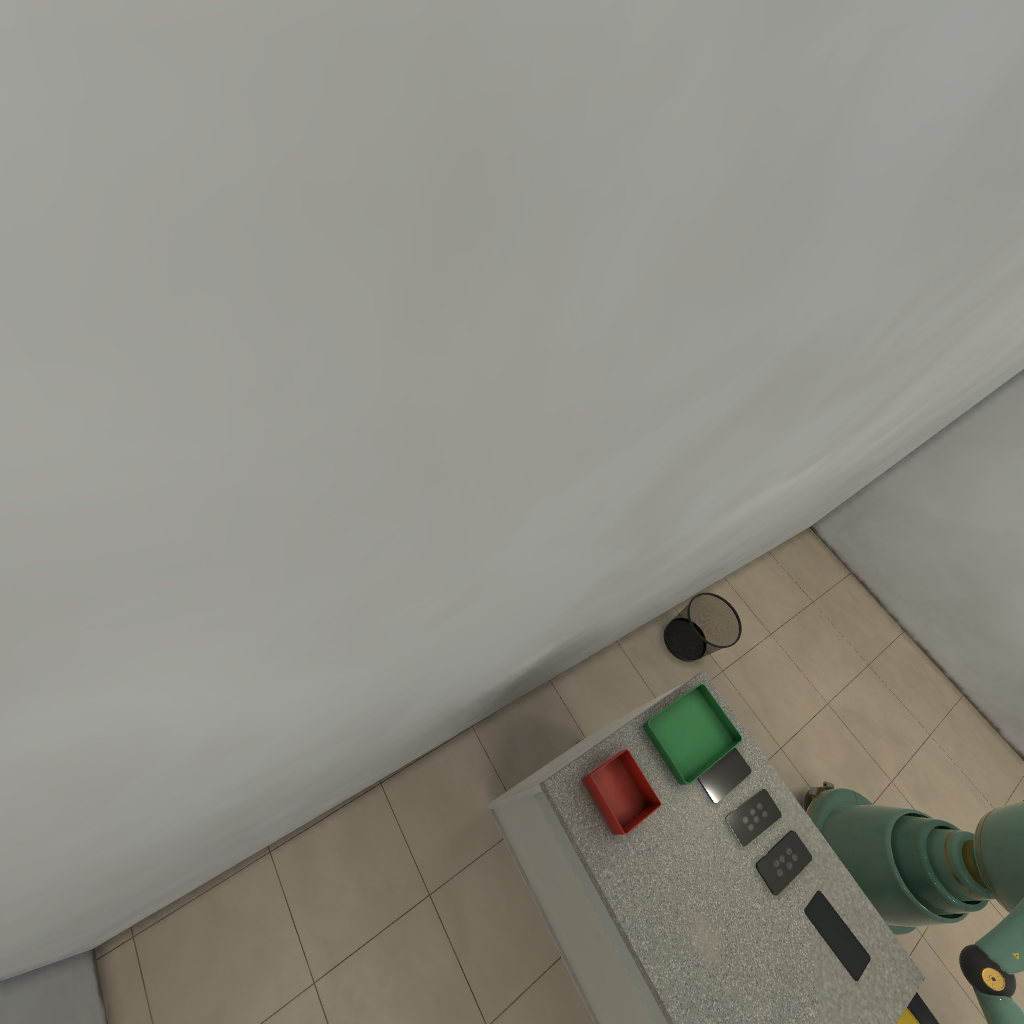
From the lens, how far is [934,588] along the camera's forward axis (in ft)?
8.83

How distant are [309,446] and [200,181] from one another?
14.0 centimetres

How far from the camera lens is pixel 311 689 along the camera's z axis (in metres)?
0.62

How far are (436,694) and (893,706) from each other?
8.727 ft

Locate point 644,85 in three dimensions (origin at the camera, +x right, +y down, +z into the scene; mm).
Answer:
(55, -178, 213)

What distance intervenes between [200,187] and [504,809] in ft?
6.11

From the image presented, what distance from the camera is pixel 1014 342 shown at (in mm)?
1378

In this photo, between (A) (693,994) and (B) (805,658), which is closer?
(A) (693,994)

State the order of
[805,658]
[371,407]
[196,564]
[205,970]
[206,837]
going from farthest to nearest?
1. [805,658]
2. [205,970]
3. [206,837]
4. [196,564]
5. [371,407]

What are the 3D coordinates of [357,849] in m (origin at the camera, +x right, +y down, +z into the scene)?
(-0.540, 1.180, 1.789)

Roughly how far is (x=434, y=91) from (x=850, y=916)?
1740 mm

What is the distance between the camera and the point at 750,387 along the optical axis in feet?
1.89

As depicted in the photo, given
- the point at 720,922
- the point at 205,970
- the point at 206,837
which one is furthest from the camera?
the point at 205,970

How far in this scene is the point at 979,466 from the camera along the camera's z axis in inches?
93.09

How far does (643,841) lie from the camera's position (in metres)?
1.21

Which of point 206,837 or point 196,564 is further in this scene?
point 206,837

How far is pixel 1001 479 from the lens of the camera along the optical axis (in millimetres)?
2313

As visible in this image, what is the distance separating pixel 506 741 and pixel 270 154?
86.57 inches

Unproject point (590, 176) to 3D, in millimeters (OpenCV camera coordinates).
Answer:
(36, -155, 236)

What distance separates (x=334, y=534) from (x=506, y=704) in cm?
192.9

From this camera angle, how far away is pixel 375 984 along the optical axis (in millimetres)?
1613

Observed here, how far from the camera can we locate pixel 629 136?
9.03 inches

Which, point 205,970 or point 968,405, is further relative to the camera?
point 968,405
